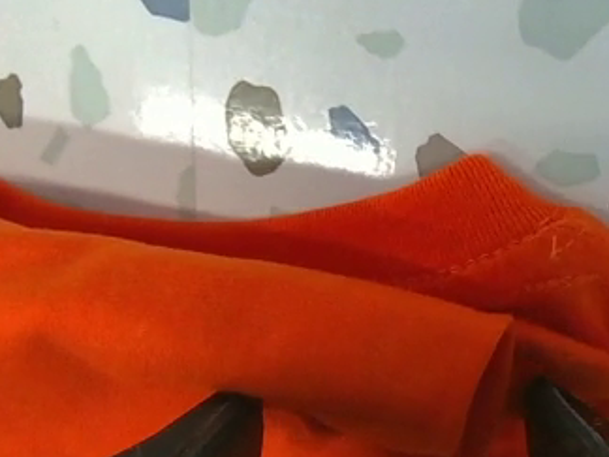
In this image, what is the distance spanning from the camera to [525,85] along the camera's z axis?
13.2 cm

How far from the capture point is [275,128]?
154 millimetres

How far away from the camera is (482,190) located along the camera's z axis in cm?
13.5

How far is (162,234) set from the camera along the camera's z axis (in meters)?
0.17

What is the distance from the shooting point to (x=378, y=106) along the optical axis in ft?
0.47

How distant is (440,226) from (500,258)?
0.01m

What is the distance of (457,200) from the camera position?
137 millimetres

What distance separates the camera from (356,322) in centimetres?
13.3

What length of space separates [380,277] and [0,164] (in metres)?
0.10

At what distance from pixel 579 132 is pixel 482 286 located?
33mm

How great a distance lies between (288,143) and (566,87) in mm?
56

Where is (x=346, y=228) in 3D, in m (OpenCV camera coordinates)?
(0.009, 0.000, 0.150)

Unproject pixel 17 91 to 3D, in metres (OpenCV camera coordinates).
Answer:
(-0.062, -0.030, 0.175)

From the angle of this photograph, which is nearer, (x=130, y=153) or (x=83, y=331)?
(x=83, y=331)

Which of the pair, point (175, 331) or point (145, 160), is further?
point (145, 160)

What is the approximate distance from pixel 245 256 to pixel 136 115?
0.124ft

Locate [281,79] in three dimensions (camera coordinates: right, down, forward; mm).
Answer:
(-4, -29, 150)

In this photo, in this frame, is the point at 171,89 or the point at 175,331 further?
the point at 171,89

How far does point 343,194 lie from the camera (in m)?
0.15

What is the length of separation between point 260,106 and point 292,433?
0.218ft

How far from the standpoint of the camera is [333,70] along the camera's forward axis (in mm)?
145
